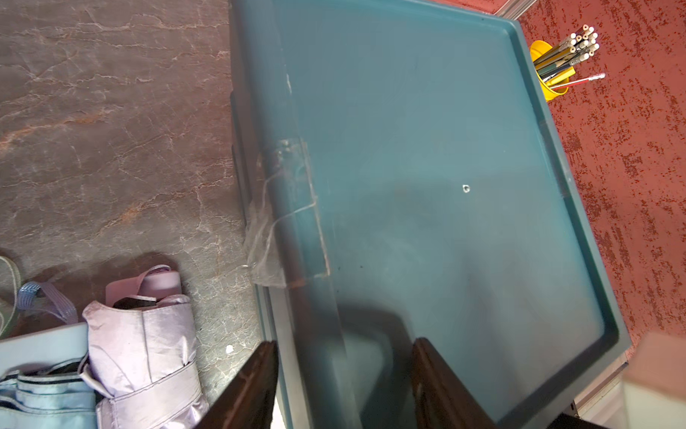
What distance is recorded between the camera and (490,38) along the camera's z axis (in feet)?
0.523

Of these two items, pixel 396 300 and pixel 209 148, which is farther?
pixel 209 148

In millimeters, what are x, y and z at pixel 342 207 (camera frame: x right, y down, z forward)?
(0, -3, 97)

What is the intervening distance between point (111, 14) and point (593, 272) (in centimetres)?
49.5

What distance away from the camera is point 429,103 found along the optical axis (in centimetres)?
12.8

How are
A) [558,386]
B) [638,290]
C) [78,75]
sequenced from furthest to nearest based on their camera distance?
1. [638,290]
2. [78,75]
3. [558,386]

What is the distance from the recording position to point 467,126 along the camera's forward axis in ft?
0.446

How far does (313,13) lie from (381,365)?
0.135 meters

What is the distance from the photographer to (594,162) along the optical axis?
0.525m

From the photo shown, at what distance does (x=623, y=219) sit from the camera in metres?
0.497

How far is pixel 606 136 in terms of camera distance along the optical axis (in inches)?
19.80

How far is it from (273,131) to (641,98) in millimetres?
696

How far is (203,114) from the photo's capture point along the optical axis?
0.298 m

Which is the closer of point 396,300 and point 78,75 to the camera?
point 396,300

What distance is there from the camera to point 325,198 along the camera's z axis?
0.095 meters

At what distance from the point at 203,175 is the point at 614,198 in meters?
0.736

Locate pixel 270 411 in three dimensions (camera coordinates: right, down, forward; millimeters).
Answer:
(-25, 64, 89)

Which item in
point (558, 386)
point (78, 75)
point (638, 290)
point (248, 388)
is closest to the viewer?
point (248, 388)

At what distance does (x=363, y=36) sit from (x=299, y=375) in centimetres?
13.5

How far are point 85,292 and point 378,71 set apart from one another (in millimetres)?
304

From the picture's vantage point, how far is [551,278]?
13.9 cm

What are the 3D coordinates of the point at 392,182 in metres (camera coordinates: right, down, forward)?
(0.022, -0.013, 0.110)

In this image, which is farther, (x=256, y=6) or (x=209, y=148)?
(x=209, y=148)
